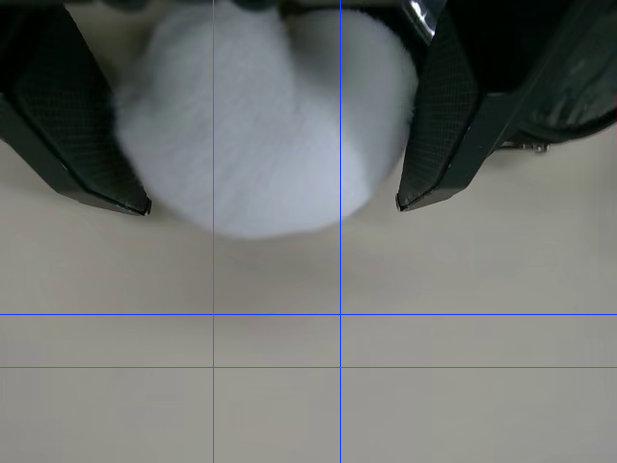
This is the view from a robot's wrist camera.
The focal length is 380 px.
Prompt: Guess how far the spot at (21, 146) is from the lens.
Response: 6.5 cm

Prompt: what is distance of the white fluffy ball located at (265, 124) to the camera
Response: 6.9 cm

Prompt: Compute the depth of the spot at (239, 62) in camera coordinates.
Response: 6.4 cm

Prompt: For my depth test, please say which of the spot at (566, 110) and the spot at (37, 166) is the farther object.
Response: the spot at (566, 110)

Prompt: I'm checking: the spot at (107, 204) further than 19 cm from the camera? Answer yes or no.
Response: no

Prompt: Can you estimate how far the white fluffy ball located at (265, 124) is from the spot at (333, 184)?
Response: 1.9 cm

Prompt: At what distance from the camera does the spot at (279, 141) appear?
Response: 7.1 cm

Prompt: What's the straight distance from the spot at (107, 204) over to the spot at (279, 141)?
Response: 4.0 cm

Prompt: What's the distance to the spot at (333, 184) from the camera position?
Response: 7.9 cm

